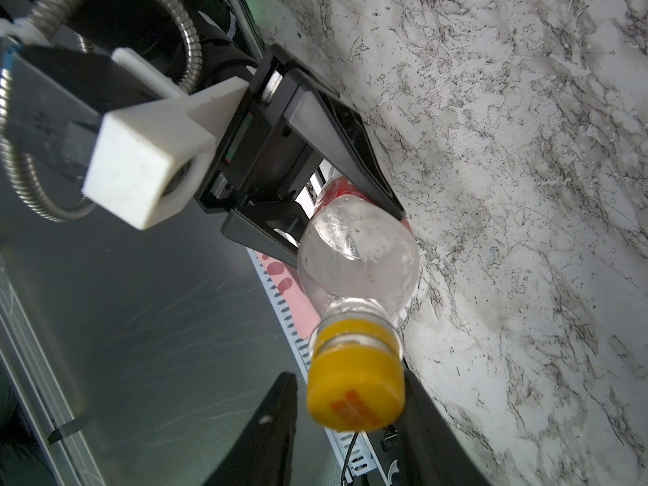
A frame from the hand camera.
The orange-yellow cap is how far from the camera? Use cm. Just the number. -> 7.5
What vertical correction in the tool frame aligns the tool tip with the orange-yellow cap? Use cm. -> up: 1.9
